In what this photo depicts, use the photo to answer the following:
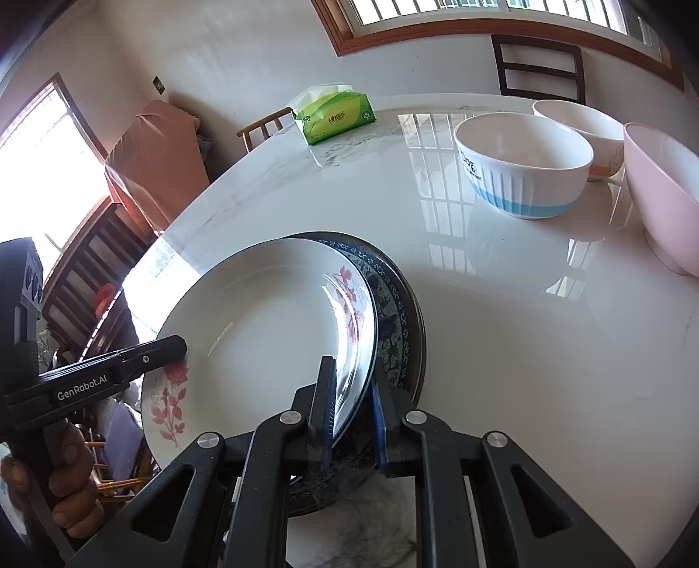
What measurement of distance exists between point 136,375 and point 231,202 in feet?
1.151

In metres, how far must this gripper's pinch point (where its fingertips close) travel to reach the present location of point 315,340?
0.040

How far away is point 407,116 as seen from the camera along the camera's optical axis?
1.265 feet

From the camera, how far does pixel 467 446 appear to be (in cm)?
6.4

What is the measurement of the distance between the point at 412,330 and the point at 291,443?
80mm

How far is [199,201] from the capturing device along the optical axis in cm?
49.8

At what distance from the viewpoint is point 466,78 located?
706mm

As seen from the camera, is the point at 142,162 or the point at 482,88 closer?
the point at 482,88

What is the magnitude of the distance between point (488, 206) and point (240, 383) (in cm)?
23.6

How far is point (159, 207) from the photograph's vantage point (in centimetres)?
160.0

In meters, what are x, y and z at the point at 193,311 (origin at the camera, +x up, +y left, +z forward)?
(-0.012, 0.126, 0.191)

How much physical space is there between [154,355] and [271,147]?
544mm

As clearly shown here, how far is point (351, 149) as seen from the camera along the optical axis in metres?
0.355

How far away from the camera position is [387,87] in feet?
3.008

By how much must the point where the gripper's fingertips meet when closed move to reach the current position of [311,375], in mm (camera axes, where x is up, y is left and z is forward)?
(-9, 23, 21)

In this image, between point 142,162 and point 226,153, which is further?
point 226,153

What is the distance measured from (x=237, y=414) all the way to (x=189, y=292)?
10.5 cm

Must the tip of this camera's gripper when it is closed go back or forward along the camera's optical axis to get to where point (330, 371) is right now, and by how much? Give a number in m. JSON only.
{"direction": "back", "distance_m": 0.025}

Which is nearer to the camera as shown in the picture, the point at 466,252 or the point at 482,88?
the point at 466,252

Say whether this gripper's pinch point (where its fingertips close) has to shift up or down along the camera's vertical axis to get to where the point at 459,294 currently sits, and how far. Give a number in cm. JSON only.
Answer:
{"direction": "up", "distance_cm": 3.8}

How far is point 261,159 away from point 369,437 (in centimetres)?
55.9

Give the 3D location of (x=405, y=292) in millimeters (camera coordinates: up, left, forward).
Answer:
(2, -30, 142)

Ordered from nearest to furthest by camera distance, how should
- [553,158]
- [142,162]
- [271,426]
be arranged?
[271,426] < [553,158] < [142,162]

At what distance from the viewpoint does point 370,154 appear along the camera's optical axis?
32.5 cm

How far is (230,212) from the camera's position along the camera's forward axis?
1.227ft

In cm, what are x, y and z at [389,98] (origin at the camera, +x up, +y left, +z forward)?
(46.6, -9.5, 50.2)

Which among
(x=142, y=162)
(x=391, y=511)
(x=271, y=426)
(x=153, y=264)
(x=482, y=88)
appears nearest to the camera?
(x=271, y=426)
